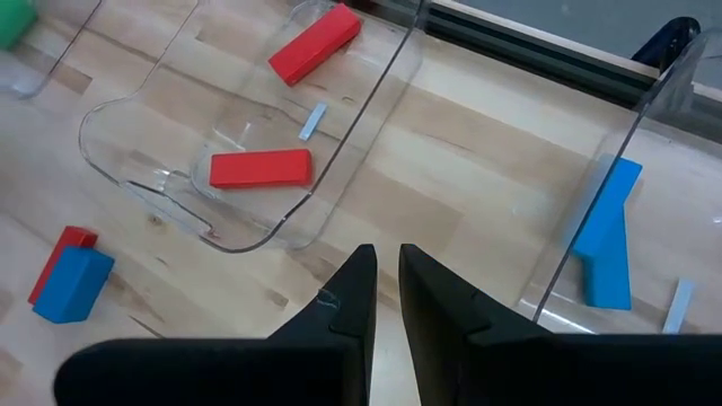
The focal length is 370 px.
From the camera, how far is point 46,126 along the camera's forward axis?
1.289 ft

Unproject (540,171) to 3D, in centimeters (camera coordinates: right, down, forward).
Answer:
(14.8, -2.3, 29.6)

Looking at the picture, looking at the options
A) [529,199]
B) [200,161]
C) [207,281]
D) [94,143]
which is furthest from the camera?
[94,143]

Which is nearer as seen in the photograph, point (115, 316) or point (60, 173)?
point (115, 316)

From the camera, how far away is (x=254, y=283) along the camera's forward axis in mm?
315

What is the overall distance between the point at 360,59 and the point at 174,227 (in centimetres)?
23.6

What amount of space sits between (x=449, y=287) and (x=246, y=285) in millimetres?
271

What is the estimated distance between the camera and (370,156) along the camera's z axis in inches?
12.77

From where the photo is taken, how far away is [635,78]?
0.288 metres

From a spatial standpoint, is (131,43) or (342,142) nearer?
(342,142)

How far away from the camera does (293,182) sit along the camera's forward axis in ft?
1.034

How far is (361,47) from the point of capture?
0.350 metres

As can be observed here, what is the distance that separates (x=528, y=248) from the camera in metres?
0.284

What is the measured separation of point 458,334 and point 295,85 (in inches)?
12.87

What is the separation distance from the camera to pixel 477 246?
29.1 centimetres

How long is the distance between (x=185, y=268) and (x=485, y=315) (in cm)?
32.1

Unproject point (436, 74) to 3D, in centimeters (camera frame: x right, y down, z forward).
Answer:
(7.0, -11.3, 33.1)
